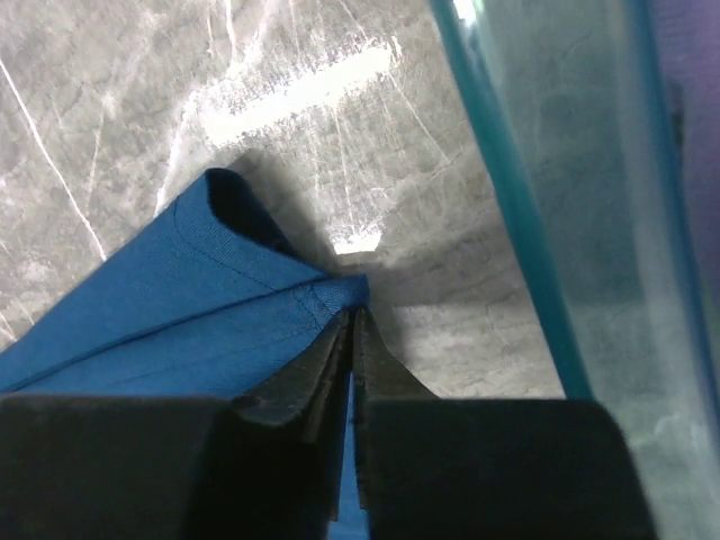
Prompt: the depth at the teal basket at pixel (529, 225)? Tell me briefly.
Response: Around 5.0 inches.

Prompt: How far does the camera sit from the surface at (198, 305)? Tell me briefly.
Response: About 7.1 inches.

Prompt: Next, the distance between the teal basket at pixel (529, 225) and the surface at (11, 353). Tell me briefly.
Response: Approximately 11.3 inches.

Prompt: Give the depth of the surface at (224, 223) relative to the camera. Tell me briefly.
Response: Roughly 6.1 inches.

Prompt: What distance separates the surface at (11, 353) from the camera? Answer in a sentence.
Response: I'd say 9.9 inches.

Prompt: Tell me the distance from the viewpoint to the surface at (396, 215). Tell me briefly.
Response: Somewhere near 5.4 inches.

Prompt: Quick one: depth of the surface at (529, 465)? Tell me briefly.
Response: Around 1.2 inches.

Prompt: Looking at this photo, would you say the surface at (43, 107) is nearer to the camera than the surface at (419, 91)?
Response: no

